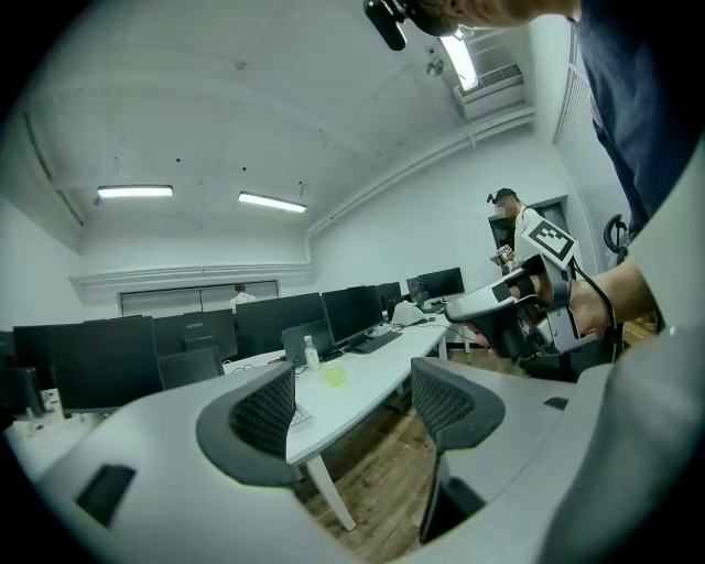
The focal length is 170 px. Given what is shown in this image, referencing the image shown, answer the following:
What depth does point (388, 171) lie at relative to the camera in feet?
8.170

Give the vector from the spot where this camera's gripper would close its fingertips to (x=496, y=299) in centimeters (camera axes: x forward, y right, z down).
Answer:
(3.7, 14.6, -3.2)

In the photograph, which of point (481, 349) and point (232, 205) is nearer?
point (481, 349)

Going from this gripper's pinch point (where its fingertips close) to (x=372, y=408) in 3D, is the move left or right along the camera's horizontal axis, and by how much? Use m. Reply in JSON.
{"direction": "right", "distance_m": 0.060}

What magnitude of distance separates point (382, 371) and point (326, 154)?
10.018ft

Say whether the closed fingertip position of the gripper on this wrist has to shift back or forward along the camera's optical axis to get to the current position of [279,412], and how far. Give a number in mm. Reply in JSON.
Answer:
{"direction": "back", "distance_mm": 28}

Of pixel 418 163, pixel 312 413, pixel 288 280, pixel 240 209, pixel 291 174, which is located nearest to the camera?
pixel 312 413

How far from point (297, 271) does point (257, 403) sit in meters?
4.168

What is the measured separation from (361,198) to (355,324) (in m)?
2.650

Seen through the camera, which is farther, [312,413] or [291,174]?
[291,174]

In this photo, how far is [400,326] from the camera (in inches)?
58.50

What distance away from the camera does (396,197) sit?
271.5 centimetres

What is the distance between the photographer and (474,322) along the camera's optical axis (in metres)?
0.176

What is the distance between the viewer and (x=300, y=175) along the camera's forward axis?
8.798ft

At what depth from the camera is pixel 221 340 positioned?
85.3cm

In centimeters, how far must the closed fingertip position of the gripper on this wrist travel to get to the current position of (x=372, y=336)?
129.3

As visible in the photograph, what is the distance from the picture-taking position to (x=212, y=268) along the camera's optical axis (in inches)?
99.18

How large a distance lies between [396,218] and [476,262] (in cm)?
147.5

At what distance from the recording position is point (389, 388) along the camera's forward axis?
592 millimetres

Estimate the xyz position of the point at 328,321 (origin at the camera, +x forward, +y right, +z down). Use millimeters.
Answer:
(944, -148, 242)

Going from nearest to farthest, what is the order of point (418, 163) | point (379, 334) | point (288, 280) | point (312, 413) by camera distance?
point (312, 413) < point (379, 334) < point (418, 163) < point (288, 280)

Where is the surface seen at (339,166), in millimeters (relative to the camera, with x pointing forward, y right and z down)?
(2681, -262, -2056)

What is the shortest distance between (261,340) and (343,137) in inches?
104.37

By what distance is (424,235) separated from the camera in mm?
2435

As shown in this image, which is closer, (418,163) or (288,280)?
(418,163)

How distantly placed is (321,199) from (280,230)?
1255 millimetres

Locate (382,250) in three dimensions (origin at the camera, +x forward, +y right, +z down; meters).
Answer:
(2.946, 0.516, -0.525)
